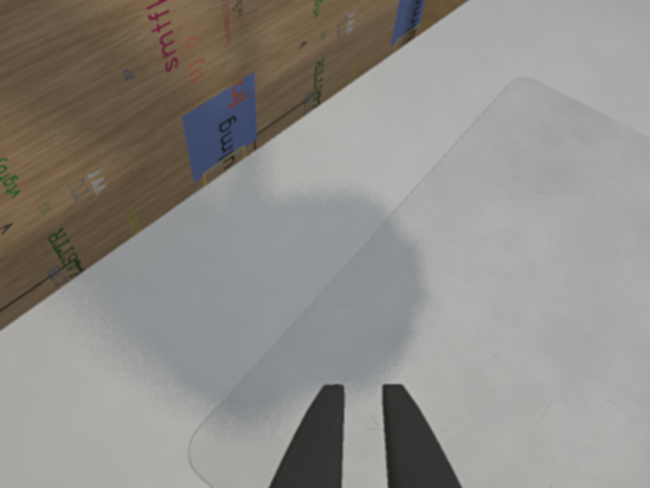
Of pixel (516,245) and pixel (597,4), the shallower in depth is pixel (516,245).
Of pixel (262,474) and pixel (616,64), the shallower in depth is pixel (262,474).
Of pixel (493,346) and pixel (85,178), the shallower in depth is pixel (493,346).
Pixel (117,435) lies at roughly 24.0 centimeters from the camera.
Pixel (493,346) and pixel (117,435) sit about 17.3 centimeters from each other.
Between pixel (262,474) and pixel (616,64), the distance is 36.6 centimeters.
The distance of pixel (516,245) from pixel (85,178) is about 43.4 centimeters.
